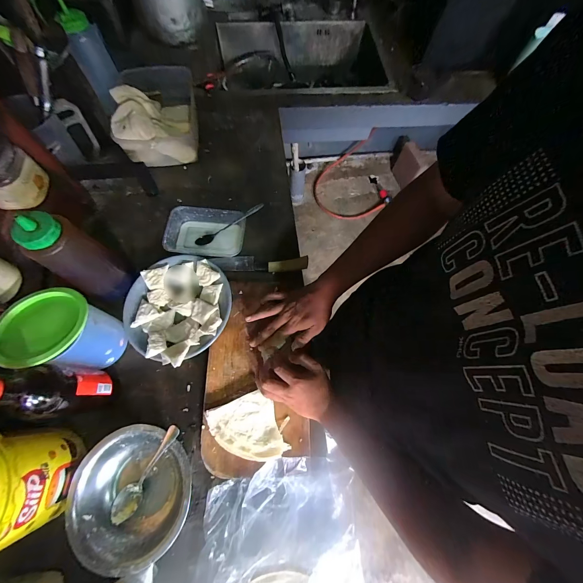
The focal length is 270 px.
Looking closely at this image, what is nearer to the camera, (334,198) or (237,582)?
(237,582)

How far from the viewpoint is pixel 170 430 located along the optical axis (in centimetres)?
43.8

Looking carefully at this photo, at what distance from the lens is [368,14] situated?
104.1 centimetres

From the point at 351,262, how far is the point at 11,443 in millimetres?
566

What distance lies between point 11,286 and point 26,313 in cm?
8.0

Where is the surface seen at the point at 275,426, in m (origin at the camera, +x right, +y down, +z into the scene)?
(-0.028, 0.239, 0.471)

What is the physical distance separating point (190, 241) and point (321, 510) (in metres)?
0.59

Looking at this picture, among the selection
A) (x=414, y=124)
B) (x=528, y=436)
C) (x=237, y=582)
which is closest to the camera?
(x=528, y=436)

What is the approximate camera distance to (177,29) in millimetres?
847

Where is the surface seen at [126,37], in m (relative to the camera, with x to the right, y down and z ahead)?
(-0.518, -0.799, 0.840)

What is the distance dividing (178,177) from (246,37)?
735mm

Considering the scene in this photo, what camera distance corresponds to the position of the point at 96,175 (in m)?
0.60

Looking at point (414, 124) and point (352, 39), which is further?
point (352, 39)

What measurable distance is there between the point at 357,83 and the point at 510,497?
1.49 m

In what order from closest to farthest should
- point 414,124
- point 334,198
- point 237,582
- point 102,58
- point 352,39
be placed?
point 237,582, point 102,58, point 414,124, point 352,39, point 334,198

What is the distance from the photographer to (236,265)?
1.994 ft

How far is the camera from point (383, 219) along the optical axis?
0.47 metres

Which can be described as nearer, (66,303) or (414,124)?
(66,303)

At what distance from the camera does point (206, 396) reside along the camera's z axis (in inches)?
19.16

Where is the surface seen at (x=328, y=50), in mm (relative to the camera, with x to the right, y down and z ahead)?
(147, -966, 1068)

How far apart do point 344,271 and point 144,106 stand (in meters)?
0.61

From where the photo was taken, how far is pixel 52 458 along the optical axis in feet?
1.31

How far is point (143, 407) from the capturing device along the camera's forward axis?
0.49 meters
